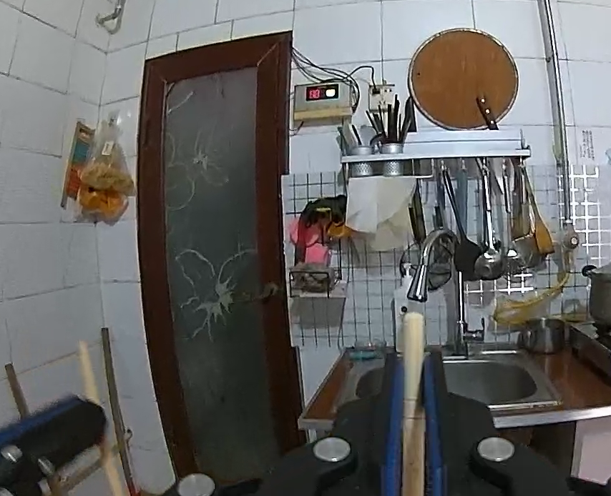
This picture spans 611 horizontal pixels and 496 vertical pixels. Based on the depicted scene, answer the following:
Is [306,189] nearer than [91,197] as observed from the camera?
Yes

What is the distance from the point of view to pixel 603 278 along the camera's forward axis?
0.939 meters

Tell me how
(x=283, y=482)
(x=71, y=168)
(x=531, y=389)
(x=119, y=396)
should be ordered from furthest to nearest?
(x=119, y=396)
(x=71, y=168)
(x=531, y=389)
(x=283, y=482)

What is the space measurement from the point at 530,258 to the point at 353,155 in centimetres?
64.4

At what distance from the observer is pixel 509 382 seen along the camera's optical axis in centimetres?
98.4

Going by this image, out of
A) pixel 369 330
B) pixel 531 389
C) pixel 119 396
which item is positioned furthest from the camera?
pixel 119 396

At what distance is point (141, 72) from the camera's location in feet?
5.471

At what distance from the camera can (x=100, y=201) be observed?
1.623 m

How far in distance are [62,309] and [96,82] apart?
0.942 m

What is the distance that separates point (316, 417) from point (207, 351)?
2.742ft

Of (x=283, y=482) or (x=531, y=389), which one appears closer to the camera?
(x=283, y=482)

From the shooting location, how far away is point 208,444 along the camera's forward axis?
5.513 ft

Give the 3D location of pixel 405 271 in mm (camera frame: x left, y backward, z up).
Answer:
(-318, -1383, -75)

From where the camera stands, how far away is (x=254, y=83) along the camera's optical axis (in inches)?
60.70

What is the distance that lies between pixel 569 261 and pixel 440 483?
55.53 inches

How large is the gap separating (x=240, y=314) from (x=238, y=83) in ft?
2.773

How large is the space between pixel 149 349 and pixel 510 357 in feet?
4.471

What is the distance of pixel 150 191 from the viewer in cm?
167.2

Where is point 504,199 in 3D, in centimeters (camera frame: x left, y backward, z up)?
(-60.5, -125.2, 15.2)

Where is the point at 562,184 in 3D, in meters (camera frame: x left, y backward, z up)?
(-0.816, -1.233, 0.212)

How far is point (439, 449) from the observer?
0.245 ft

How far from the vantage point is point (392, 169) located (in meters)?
1.321
